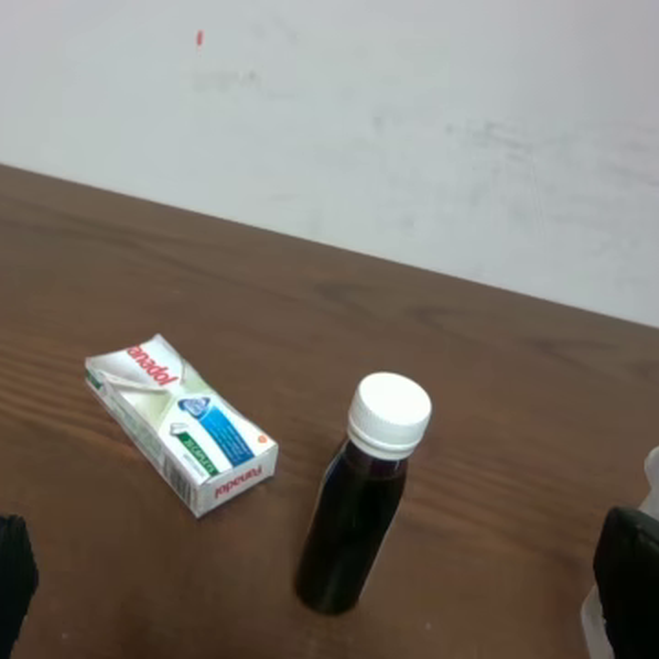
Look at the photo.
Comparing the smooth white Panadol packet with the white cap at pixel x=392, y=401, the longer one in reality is the smooth white Panadol packet.
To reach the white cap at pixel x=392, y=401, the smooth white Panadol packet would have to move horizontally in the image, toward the right.
